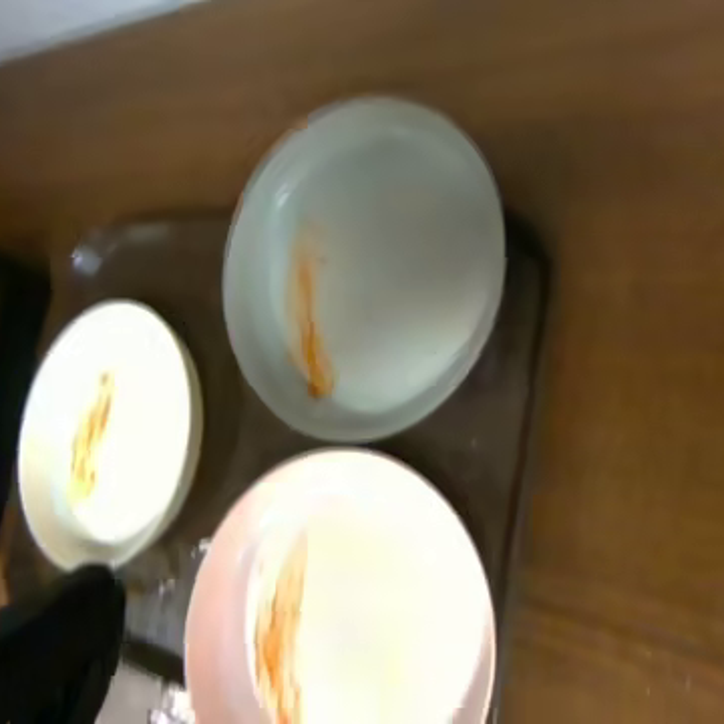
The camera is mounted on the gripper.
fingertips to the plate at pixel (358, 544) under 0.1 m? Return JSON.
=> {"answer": false}
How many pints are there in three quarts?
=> Six pints
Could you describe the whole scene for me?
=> A dark tray sits on a brown wood-grain surface and holds three light-coloured dishes, each marked with an orange-brown streak. Black shapes poke in at the left edge, and a pale area shows in the top left corner. The view is somewhat blurry, with bright light washing out parts of the lower dishes.
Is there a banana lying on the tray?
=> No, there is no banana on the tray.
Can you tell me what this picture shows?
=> It shows three pale round dishes with orange-brown smears on a dark tray, which rests on a brown wooden surface.
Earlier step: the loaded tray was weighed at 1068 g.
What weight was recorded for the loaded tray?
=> 1068 g
